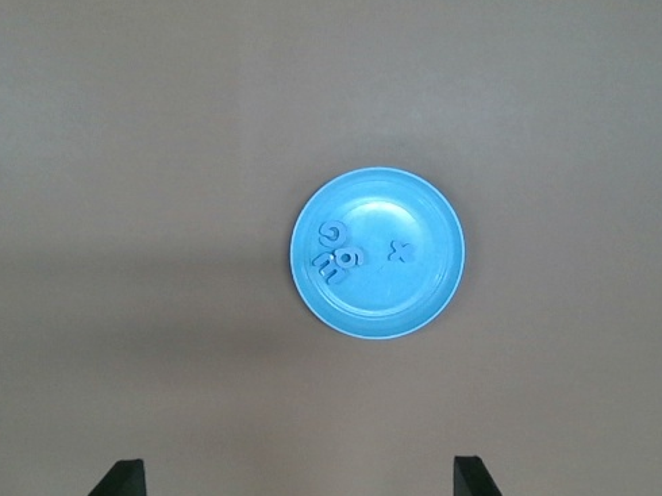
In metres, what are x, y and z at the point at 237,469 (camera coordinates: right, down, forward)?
(-0.121, 0.287, 0.660)

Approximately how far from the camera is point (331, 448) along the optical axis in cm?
65.4

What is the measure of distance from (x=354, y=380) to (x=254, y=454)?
163 millimetres

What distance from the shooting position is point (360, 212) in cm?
60.8

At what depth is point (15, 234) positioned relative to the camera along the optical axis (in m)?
0.62

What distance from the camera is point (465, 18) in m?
0.58

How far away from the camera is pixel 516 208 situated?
0.61m

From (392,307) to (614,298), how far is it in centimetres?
26.7

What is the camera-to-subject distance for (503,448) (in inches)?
25.57

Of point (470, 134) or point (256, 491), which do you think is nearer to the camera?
point (470, 134)

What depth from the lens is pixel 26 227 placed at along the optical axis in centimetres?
61.9

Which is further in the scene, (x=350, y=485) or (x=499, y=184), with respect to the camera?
(x=350, y=485)

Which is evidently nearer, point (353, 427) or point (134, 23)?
point (134, 23)

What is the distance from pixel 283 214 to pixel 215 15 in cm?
22.8

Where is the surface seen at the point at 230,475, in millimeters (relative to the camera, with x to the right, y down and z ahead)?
(-131, 294, 661)

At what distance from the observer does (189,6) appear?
58.3cm

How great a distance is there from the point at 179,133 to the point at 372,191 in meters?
0.23

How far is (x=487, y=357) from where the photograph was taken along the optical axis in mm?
633

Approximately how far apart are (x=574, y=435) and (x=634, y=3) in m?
0.51

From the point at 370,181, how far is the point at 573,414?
15.24 inches

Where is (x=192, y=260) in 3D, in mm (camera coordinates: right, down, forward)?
(-164, 15, 622)
